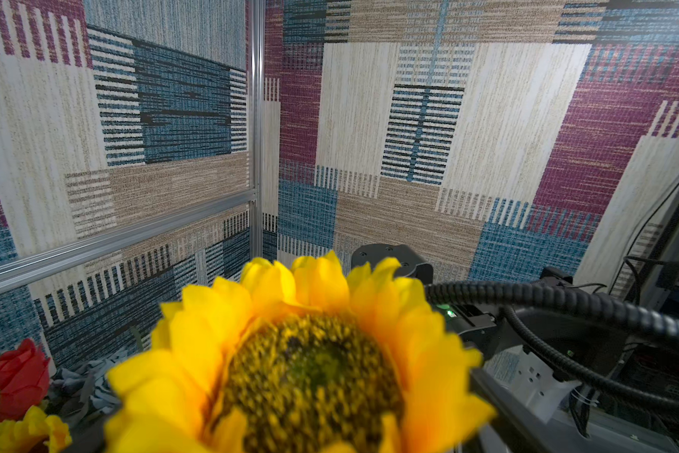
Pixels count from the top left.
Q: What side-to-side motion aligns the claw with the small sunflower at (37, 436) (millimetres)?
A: Left 208 millimetres.
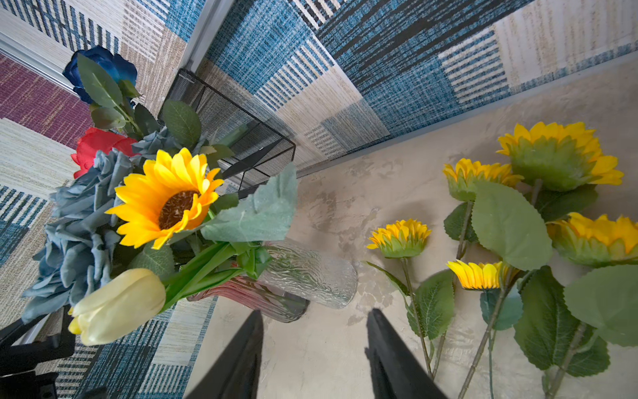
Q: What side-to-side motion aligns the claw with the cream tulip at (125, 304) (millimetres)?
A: Left 115 millimetres.
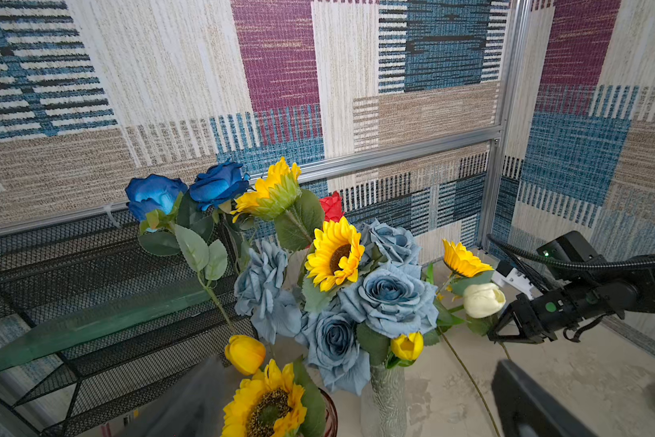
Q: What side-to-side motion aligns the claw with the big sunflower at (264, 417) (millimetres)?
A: Left 103 millimetres.
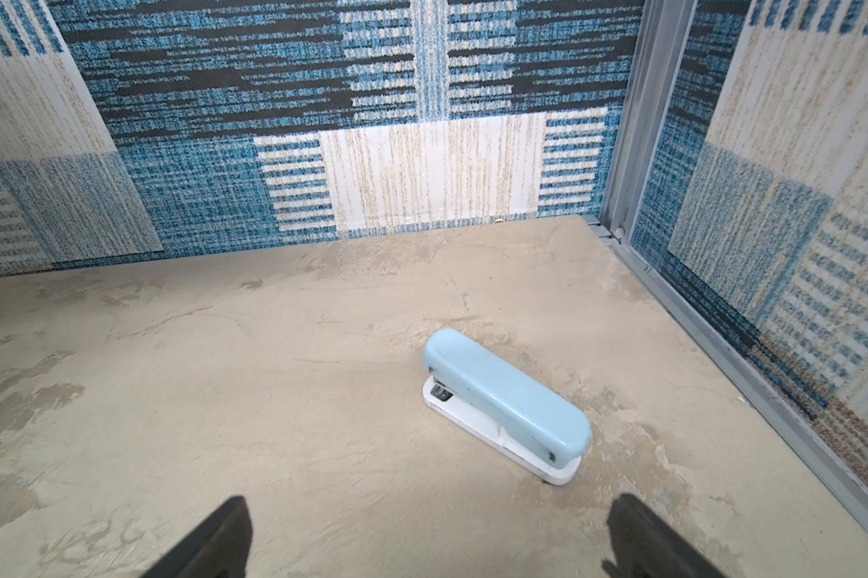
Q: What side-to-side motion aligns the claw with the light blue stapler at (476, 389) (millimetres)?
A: Right 25 millimetres.
